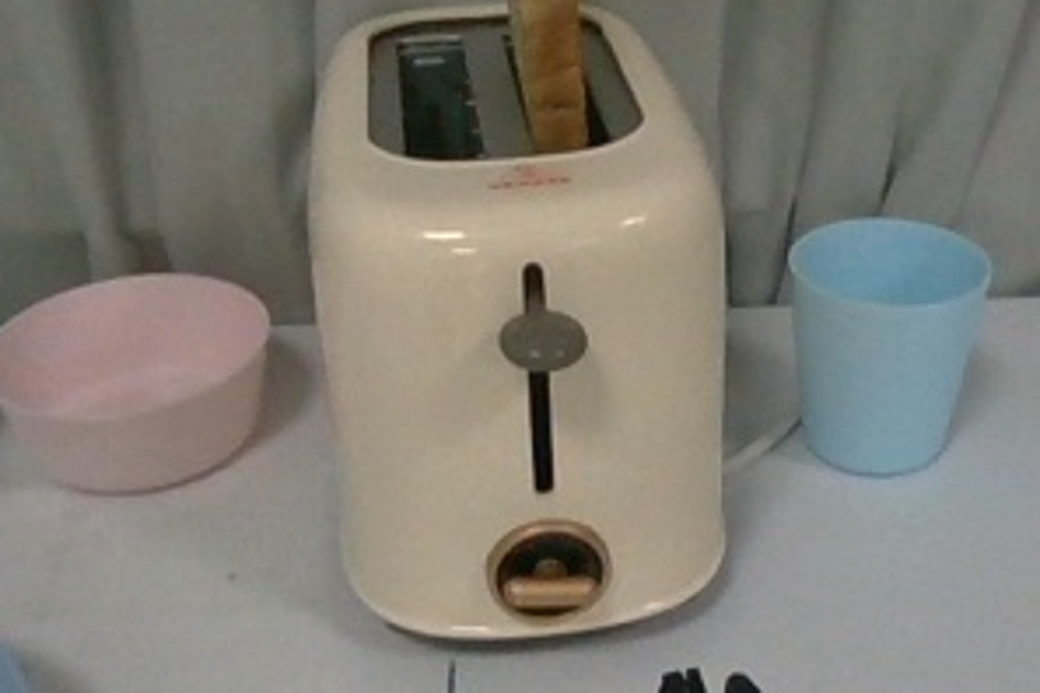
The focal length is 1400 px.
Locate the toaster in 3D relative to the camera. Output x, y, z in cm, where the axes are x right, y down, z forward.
(-0.6, -2.5, 39.9)
